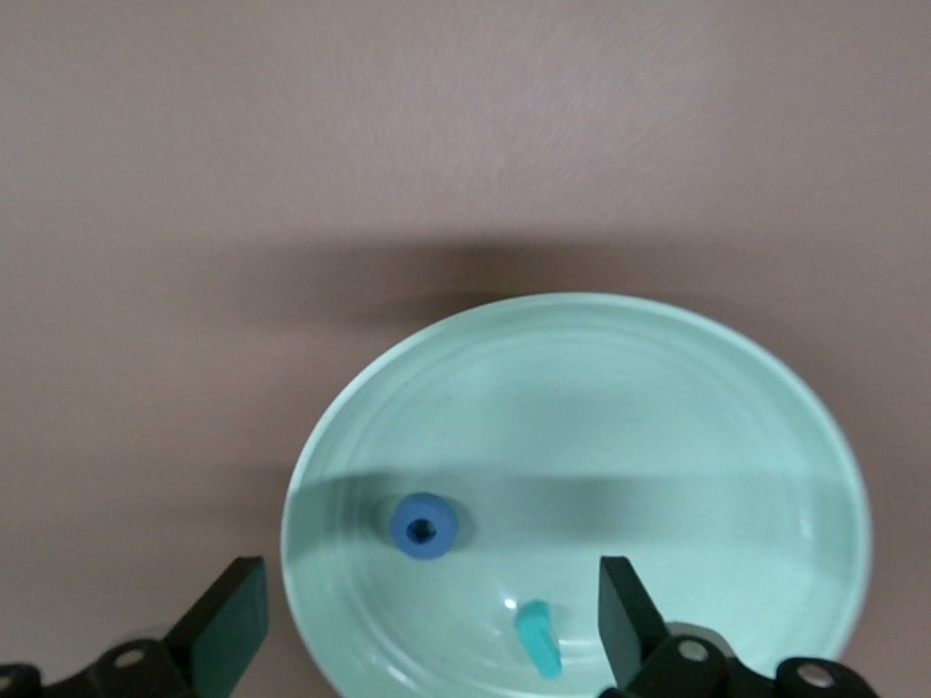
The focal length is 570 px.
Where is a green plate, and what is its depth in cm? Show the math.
Pixel: (586, 428)
Opposite edges: (288, 495), (863, 495)
Size in the image = 863 - 288 = 575 px
Physical size ~ 18.4 cm
Depth = focal length * physical size / size in the image = 570 * 18.4 / 575 = 18.2 cm
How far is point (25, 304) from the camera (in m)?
0.20
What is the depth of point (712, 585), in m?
0.21
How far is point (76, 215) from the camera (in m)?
0.19
